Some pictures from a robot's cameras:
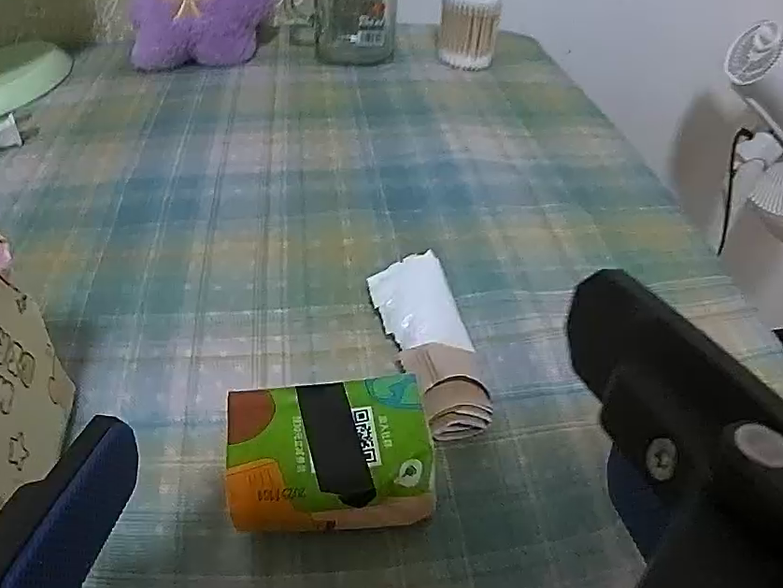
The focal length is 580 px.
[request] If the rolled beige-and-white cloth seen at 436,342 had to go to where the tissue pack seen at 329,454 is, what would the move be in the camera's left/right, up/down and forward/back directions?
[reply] Left: 42mm, then down: 31mm, then back: 53mm.
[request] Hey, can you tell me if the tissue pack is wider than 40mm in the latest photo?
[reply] Yep.
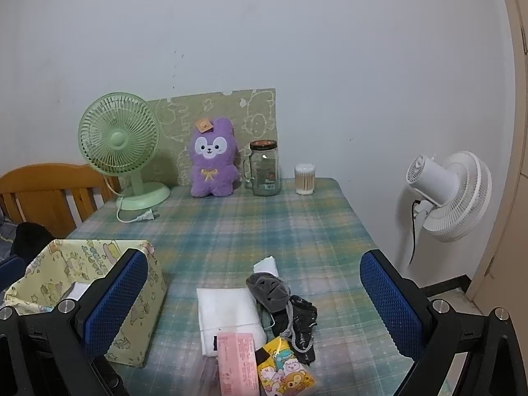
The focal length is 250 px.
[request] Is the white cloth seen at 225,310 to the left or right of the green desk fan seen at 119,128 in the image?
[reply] Right.
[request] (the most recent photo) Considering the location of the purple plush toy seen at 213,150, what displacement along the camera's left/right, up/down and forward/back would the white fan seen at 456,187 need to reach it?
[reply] Left: 697mm, then up: 103mm, then forward: 126mm.
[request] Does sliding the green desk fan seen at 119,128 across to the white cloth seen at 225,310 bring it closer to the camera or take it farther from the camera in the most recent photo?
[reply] Closer.
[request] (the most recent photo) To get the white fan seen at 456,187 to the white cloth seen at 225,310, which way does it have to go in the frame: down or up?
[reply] Down.
